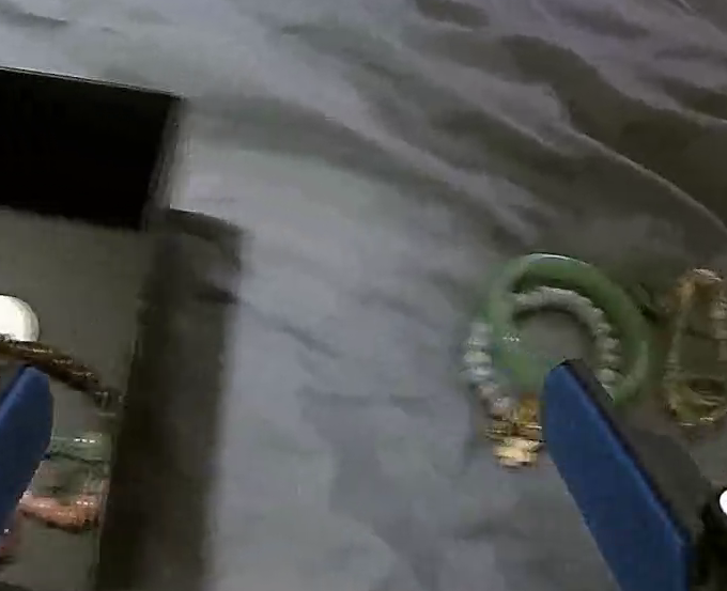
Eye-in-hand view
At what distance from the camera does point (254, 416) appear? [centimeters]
~22.3 centimeters.

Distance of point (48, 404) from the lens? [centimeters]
~10.5 centimeters.

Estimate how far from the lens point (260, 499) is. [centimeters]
~20.7 centimeters.

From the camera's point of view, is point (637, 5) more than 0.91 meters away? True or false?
False.

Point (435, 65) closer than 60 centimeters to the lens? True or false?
True.

